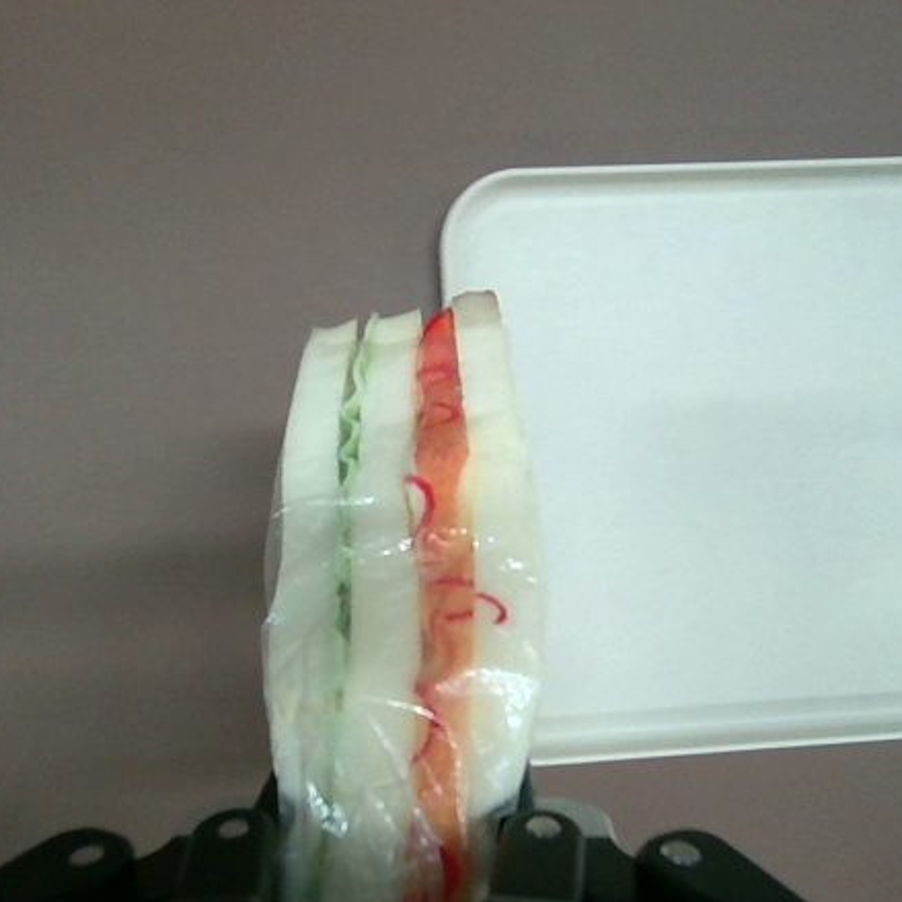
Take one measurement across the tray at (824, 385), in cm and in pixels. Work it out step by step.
Physical span ≈ 27.1 cm
Edges: (781, 164), (799, 743)
Apparent span = √((799 − 781)² + (743 − 164)²) = 579 px
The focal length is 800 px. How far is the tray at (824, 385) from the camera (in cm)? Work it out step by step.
Distance from the camera = focal length × physical span ÷ apparent span = 800 × 27.1 ÷ 579 = 37.4 cm
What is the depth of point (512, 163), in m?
0.351
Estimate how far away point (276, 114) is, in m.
0.344
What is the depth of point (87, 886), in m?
0.102
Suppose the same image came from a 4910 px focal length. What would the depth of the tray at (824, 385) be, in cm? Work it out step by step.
Distance from the camera = focal length × physical span ÷ apparent span = 4910 × 27.1 ÷ 579 = 229.8 cm
